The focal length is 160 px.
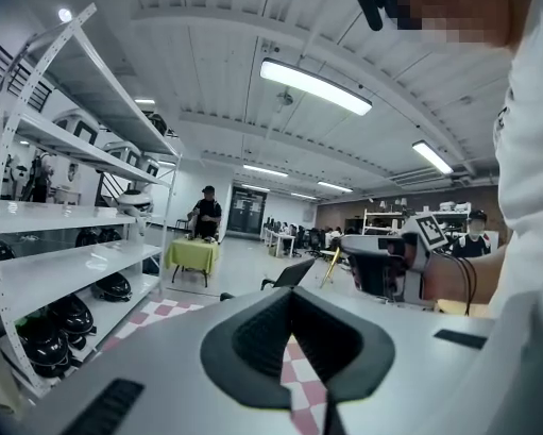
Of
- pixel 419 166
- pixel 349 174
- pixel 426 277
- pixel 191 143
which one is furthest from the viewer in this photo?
pixel 349 174

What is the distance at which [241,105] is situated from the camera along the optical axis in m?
2.22

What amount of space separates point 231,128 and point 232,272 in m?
2.83

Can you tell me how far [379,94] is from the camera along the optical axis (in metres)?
1.29

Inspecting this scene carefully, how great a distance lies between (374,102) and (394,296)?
236.8cm

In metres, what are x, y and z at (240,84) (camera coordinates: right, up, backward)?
(-0.445, 1.766, -1.751)

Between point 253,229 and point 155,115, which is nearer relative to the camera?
point 155,115

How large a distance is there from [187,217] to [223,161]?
2.32 m

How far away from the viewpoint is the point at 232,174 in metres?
5.41

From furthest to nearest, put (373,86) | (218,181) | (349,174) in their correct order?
(218,181)
(349,174)
(373,86)

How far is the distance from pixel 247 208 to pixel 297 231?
186.9 centimetres

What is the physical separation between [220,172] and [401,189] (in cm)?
567.5

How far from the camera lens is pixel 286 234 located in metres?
5.10

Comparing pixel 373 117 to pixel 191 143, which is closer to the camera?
pixel 373 117

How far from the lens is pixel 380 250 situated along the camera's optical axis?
21.6 centimetres

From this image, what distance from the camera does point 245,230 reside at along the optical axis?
5522mm

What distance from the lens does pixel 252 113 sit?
2.38 metres

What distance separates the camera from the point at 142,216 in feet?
4.57

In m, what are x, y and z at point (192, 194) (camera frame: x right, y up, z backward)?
(-2.730, 0.787, -5.279)

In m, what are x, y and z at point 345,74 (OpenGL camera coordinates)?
(0.773, 1.532, -1.248)

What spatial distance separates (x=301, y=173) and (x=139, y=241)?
4.12 m

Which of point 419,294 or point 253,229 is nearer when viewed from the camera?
point 419,294

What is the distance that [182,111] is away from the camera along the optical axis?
2.44 m
